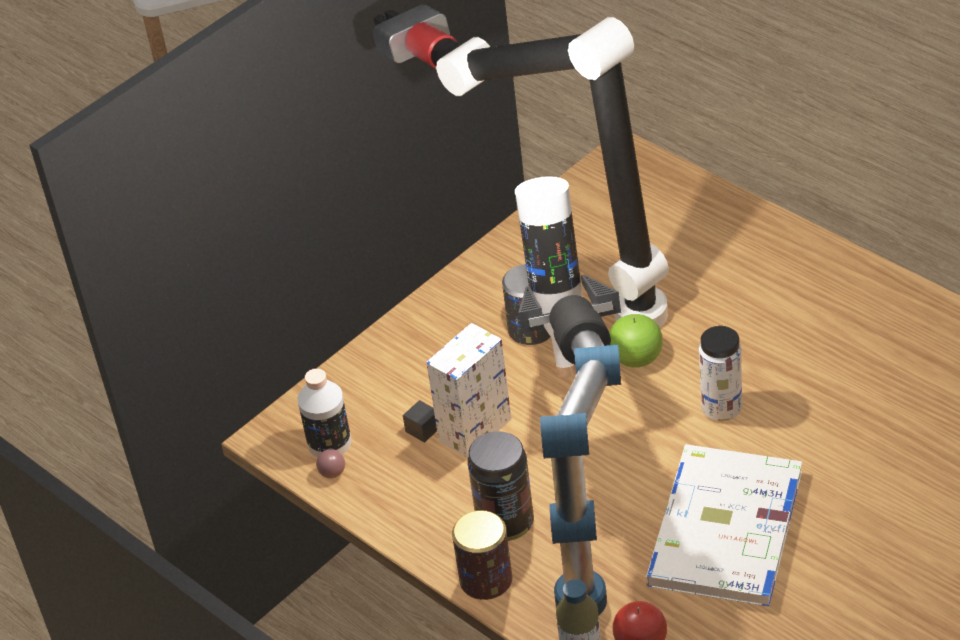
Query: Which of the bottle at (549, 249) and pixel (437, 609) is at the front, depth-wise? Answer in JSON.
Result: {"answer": "bottle at (549, 249)"}
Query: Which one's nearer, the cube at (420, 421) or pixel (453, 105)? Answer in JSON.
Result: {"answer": "cube at (420, 421)"}
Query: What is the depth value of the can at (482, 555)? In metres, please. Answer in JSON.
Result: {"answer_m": 2.92}
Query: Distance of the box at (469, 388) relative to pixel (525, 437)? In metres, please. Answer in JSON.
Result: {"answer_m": 0.15}
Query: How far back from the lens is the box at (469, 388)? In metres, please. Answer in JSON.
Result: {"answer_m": 3.11}
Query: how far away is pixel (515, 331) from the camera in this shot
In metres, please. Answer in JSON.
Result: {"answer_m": 3.33}
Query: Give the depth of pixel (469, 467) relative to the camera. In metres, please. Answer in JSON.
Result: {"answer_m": 3.00}
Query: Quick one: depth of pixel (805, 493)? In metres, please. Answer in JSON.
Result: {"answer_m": 3.08}
